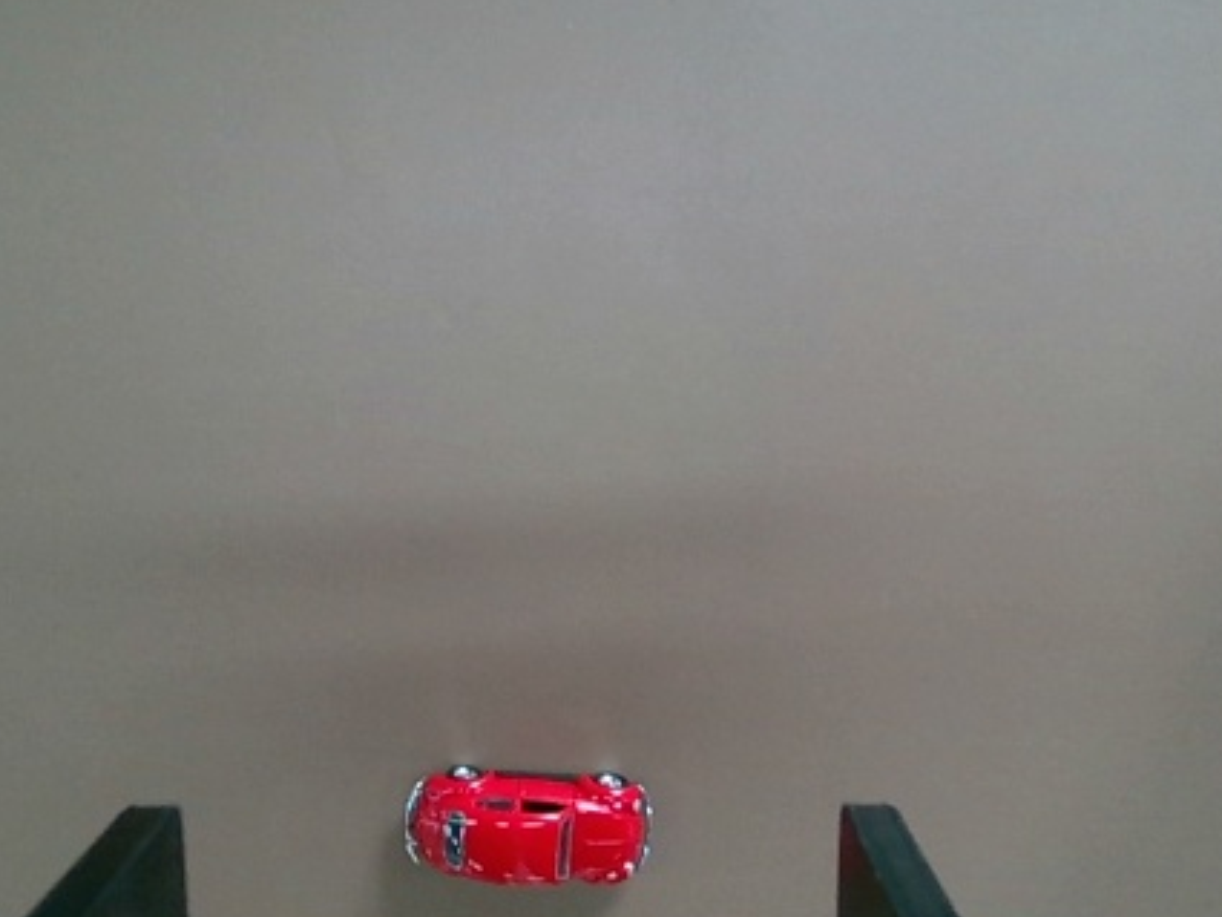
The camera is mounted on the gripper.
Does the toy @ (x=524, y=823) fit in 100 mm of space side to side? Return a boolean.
True
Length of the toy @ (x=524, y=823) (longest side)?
112 mm.
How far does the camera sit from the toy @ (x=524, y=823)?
500 mm.
